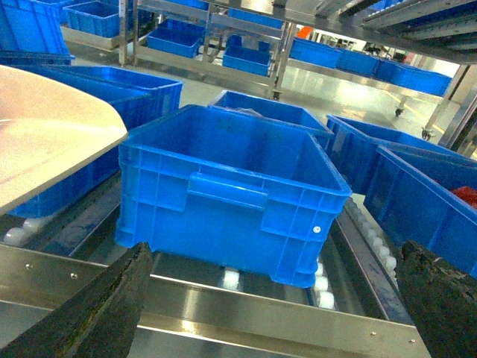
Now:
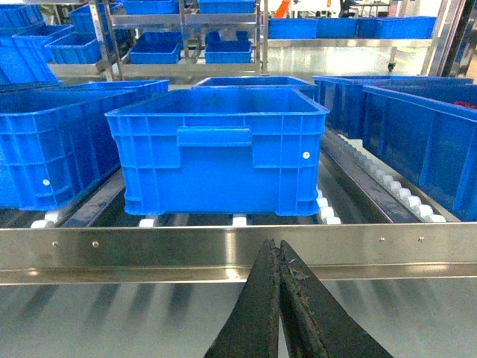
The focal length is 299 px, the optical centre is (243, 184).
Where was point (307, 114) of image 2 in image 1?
[329, 193]
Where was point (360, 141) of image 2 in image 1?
[362, 197]
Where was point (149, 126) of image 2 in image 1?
[161, 163]
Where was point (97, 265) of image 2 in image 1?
[69, 296]
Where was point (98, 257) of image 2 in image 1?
[74, 289]
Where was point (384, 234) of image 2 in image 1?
[377, 329]
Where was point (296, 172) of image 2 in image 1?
[302, 244]
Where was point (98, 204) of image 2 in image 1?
[85, 226]
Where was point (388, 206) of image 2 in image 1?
[385, 296]
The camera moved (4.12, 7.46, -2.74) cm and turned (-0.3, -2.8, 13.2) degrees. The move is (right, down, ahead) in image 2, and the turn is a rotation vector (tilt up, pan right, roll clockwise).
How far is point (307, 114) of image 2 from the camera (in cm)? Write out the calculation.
Match in image 1: (329, 193)
Lens distortion: small
Corrected for the turn = (329, 193) rotated by (0.3, 2.8, -13.2) degrees = (345, 170)
Disparity in y = 170 - 114 = 56 px
Pixels from centre = 170 - 184 = -14 px
Depth = (focal length · move down - pixels from centre · move ahead) / disparity = (299 · 7.46 - (-14) · (-2.74)) / 56 = (2230.54 - 38.36) / 56 = 2192.18 / 56 = 39.1 cm
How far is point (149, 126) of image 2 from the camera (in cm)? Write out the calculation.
Match in image 1: (161, 163)
Lens distortion: small
Corrected for the turn = (161, 163) rotated by (0.3, 2.8, -13.2) degrees = (174, 179)
Disparity in y = 179 - 126 = 53 px
Pixels from centre = 179 - 184 = -5 px
Depth = (focal length · move down - pixels from centre · move ahead) / disparity = (299 · 7.46 - (-5) · (-2.74)) / 53 = (2230.54 - 13.7) / 53 = 2216.84 / 53 = 41.8 cm
